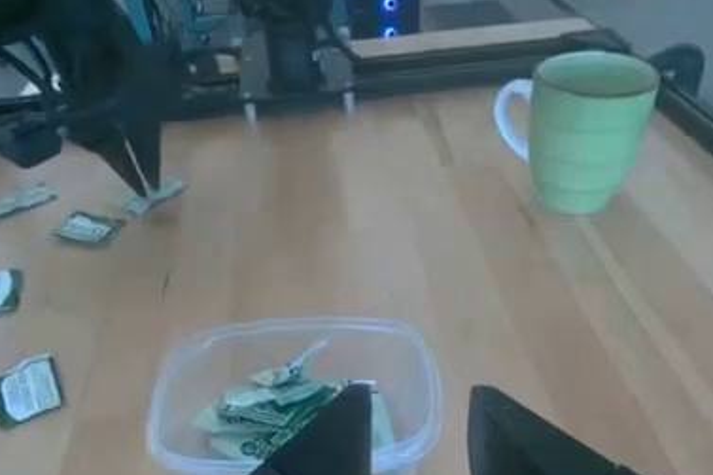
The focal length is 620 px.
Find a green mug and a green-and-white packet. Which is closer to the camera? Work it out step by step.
Green mug: at (592, 91), depth ~ 42.8 cm
Green-and-white packet: at (29, 394), depth ~ 38.1 cm
Depths: 38.1 < 42.8
Answer: green-and-white packet
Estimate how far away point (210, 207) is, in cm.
53.4
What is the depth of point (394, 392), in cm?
35.5
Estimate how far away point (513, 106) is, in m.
0.547
